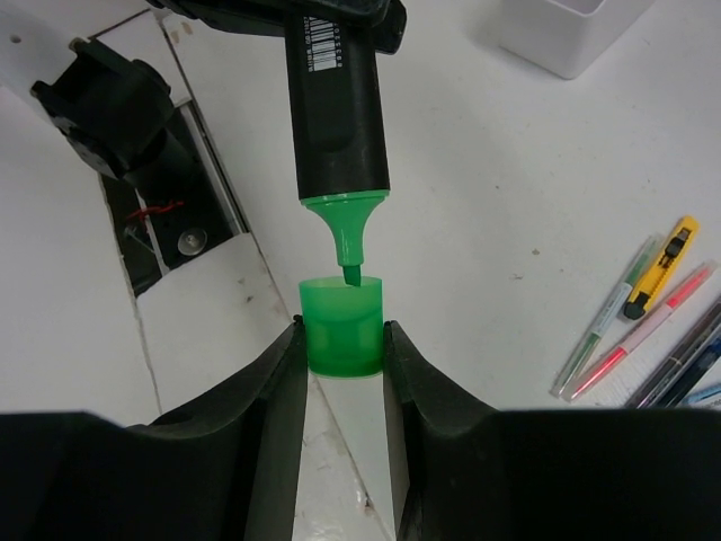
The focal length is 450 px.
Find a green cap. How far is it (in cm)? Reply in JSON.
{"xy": [341, 312], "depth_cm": 13.2}
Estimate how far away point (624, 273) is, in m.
0.345
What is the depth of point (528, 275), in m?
0.359
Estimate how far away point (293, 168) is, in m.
0.447
